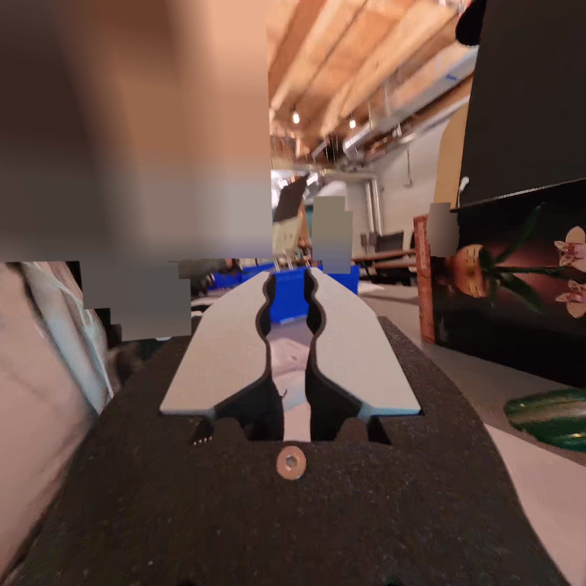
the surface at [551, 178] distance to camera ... 310 mm
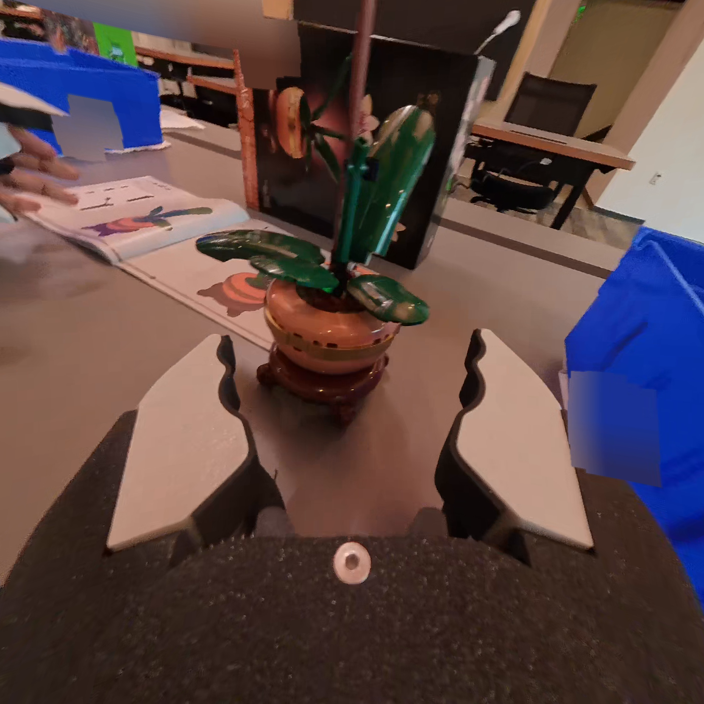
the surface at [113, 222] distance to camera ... 340 mm
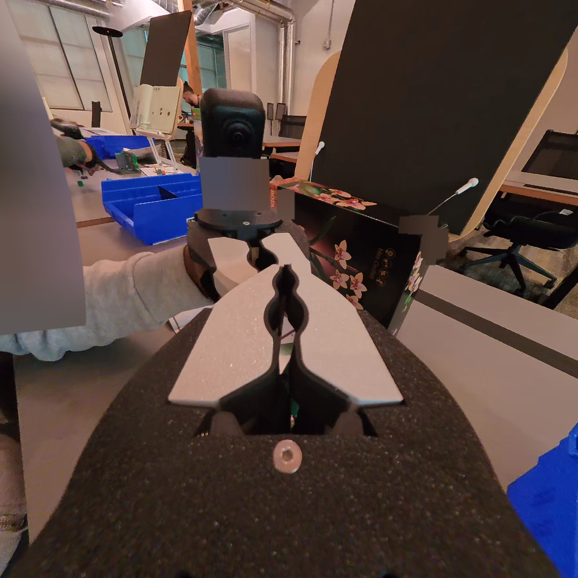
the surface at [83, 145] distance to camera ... 834 mm
